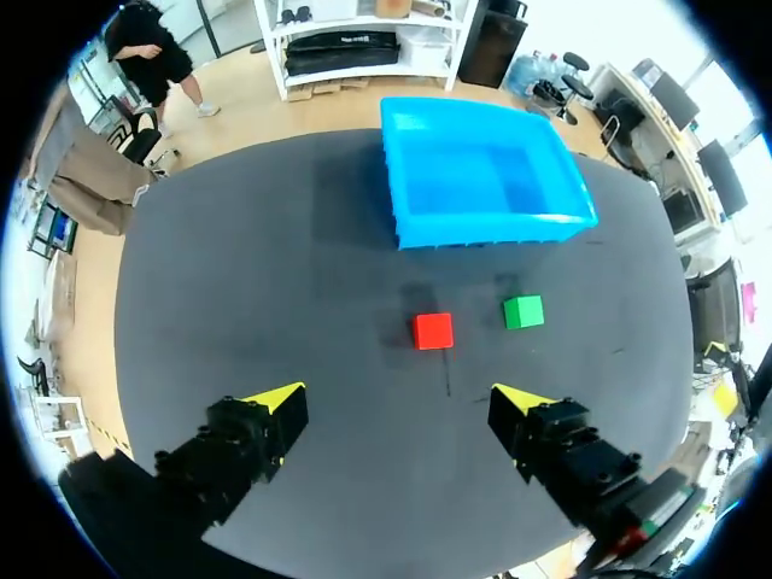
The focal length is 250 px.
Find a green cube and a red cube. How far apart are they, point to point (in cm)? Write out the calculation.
Green cube: at (522, 313), depth ≈ 22.2 cm
Red cube: at (434, 329), depth ≈ 21.5 cm
Gap in the image plane ≈ 8.9 cm
Depth gap = 22.2 − 21.5 = 0.7 cm
Distance = √(gap in the image plane² + depth gap²) = √(8.9² + 0.7²) = 8.9 cm
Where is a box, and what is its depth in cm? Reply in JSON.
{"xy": [487, 227], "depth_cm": 20.7}
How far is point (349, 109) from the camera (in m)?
1.18
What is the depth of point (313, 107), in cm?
116.8
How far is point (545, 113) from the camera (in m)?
1.23
